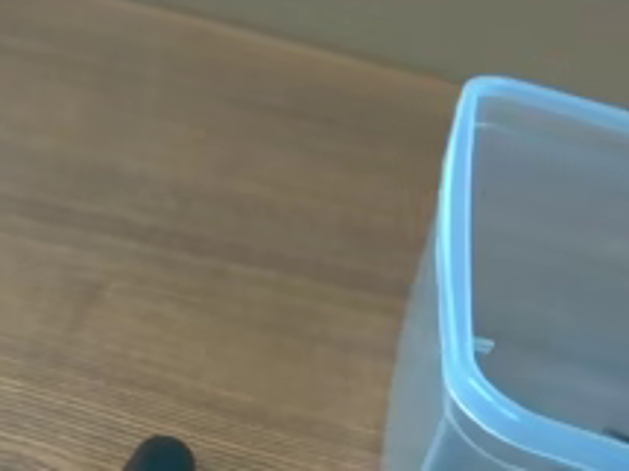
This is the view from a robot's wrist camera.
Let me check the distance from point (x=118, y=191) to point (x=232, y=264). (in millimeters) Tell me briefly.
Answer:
That's roughly 66mm.
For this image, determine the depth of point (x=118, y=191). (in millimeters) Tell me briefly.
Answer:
It's roughly 413mm from the lens.
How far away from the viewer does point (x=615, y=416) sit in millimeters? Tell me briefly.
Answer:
Roughly 369mm.
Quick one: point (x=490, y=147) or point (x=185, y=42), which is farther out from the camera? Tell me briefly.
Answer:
I'd go with point (x=185, y=42).
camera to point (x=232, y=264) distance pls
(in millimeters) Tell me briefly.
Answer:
That's 388mm.
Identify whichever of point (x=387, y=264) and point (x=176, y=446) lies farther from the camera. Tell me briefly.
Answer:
Point (x=387, y=264) is deeper.
